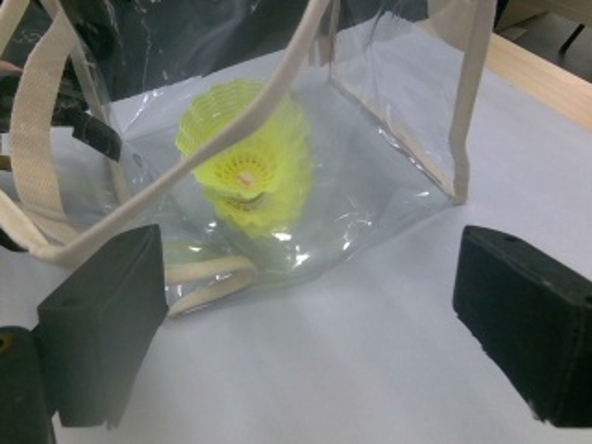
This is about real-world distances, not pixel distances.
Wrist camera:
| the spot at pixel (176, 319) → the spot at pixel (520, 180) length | 28.9 centimetres |
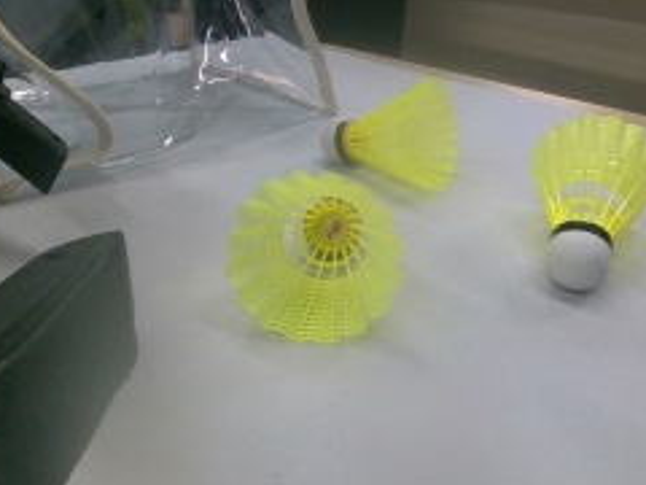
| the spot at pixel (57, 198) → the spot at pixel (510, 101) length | 35.1 centimetres |
